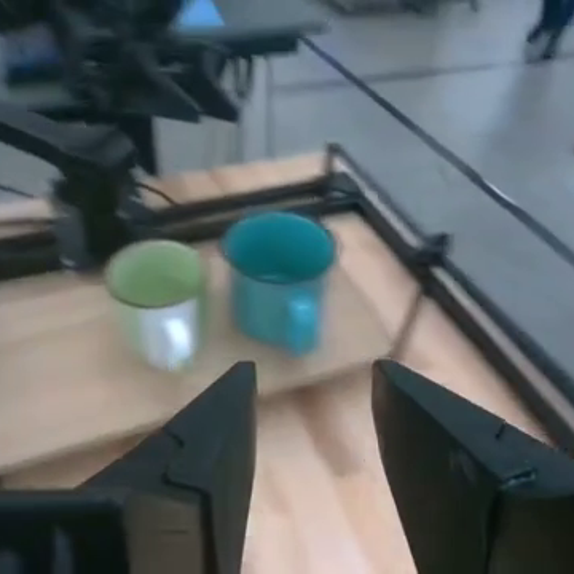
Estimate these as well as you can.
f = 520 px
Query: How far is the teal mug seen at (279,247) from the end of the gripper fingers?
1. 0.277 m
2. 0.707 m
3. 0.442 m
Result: 3.
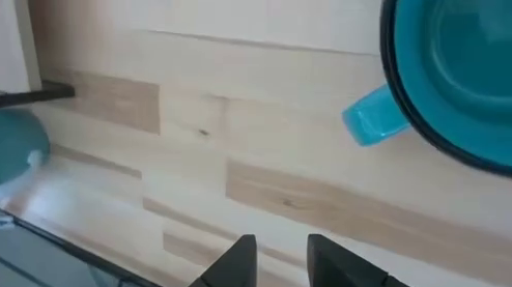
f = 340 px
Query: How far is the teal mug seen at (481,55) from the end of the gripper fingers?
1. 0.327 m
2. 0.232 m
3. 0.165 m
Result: 3.
